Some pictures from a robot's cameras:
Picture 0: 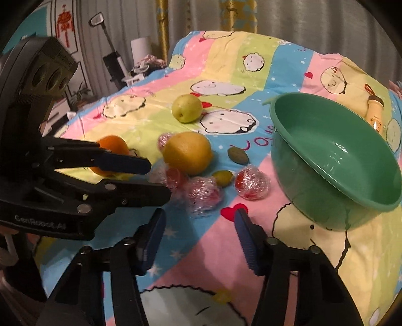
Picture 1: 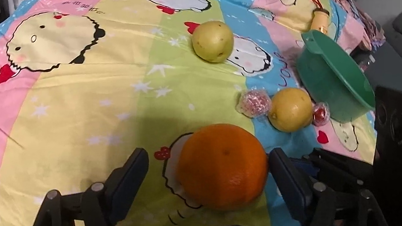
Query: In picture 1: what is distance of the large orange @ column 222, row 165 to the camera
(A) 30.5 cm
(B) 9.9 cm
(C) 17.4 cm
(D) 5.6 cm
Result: B
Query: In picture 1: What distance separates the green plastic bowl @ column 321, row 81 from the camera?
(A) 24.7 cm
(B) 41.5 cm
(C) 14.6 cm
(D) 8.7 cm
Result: A
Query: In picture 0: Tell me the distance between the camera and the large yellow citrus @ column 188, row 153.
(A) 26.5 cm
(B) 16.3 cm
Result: B
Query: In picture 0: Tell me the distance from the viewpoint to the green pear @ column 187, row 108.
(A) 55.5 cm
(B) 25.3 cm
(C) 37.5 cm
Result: B
